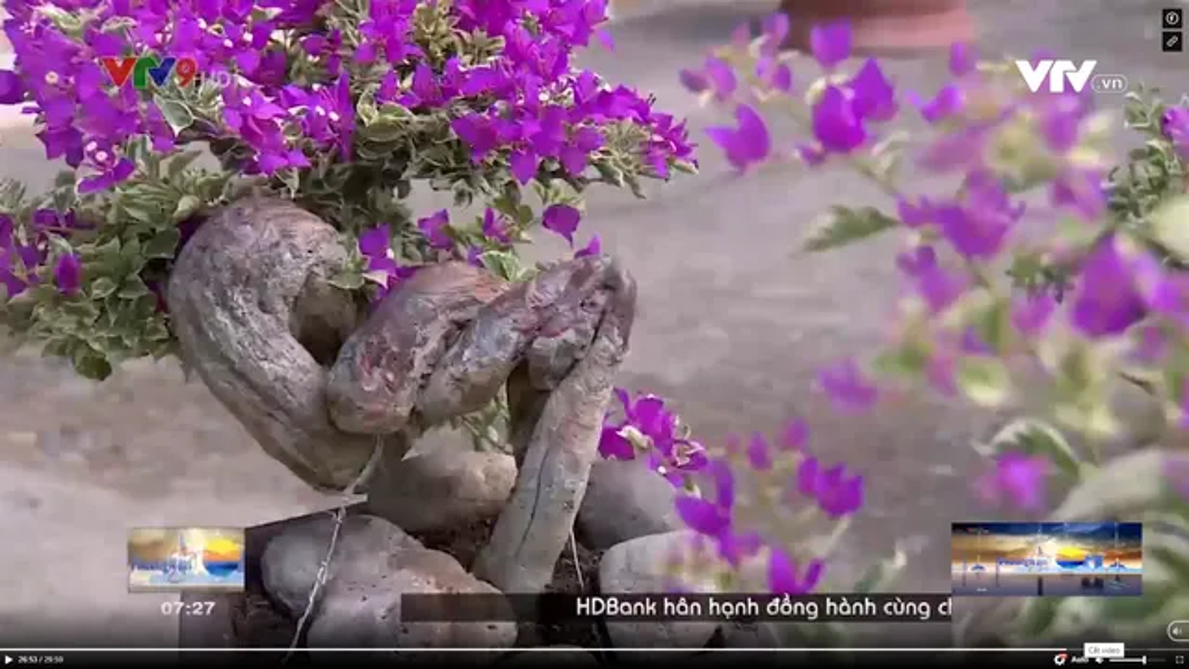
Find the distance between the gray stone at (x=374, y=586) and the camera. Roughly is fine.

117 centimeters

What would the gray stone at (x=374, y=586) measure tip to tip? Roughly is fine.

17 centimeters

